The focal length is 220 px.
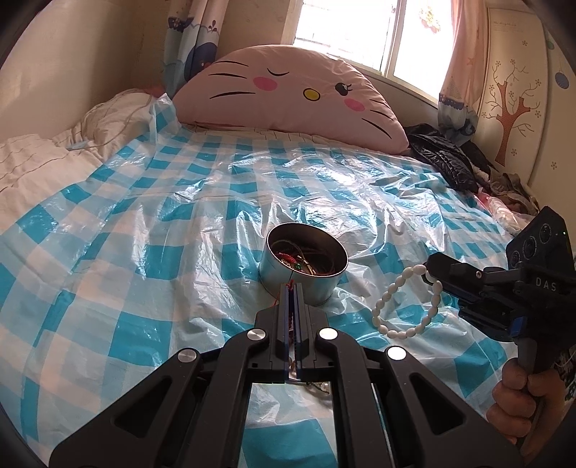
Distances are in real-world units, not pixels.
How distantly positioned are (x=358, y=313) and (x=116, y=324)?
0.258 meters

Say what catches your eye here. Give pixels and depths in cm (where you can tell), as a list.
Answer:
- white quilt (32, 162)
- bracelet (407, 306)
- round metal tin (306, 266)
- pink cat-face pillow (288, 94): 77.4 cm

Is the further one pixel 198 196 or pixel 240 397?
pixel 198 196

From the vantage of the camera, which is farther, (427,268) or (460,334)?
(460,334)

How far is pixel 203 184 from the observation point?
1.395ft

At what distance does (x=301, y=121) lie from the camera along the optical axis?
83.8cm

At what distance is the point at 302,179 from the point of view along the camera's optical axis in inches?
21.48

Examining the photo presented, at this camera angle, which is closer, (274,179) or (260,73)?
(274,179)

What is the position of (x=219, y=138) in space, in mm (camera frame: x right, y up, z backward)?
(-242, 349, -731)

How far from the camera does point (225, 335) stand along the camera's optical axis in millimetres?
180

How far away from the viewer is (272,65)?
728 millimetres

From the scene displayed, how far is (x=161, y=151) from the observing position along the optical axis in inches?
20.72

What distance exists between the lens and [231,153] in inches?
25.15

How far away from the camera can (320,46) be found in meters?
1.018

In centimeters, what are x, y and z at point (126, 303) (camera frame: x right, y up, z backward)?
(-16.3, -7.0, -17.6)

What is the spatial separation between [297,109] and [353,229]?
26.45 inches

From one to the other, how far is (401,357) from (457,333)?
21.9 cm

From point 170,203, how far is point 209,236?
114 millimetres
